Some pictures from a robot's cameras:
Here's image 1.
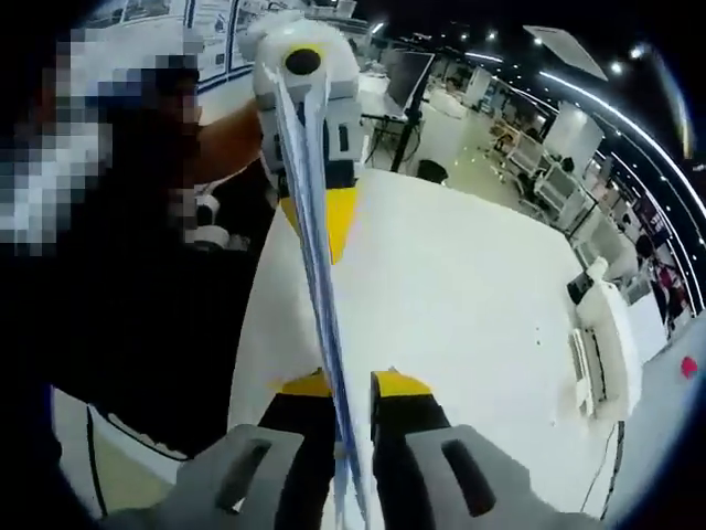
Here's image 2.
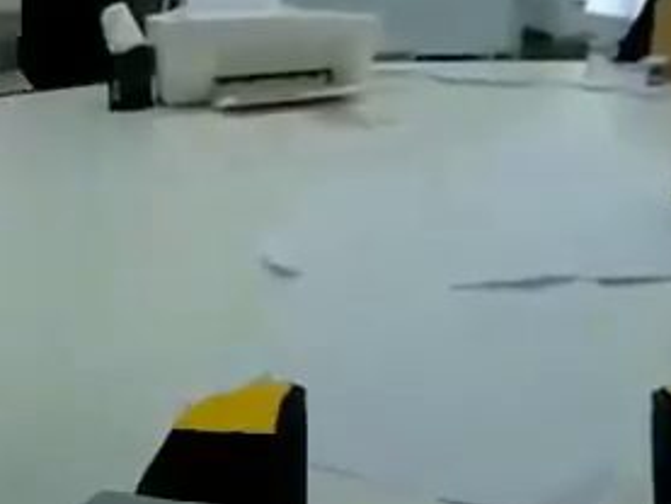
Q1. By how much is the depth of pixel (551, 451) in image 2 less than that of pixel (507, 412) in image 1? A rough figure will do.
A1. 7 cm

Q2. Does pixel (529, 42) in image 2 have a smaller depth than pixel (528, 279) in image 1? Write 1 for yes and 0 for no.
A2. 0

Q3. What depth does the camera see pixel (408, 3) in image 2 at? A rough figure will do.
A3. 130 cm

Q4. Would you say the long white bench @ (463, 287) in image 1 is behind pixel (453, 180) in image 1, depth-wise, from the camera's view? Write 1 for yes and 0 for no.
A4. 0

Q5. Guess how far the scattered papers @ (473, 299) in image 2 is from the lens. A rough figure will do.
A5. 34 cm

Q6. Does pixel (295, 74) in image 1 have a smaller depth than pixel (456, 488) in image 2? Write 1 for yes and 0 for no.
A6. 1

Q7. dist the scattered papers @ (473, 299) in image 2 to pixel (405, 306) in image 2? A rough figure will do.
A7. 5 cm

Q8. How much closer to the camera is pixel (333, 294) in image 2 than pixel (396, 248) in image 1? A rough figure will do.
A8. 10 cm

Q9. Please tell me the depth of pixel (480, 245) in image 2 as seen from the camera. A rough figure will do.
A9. 41 cm

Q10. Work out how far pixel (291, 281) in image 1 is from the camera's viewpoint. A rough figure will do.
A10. 37 cm

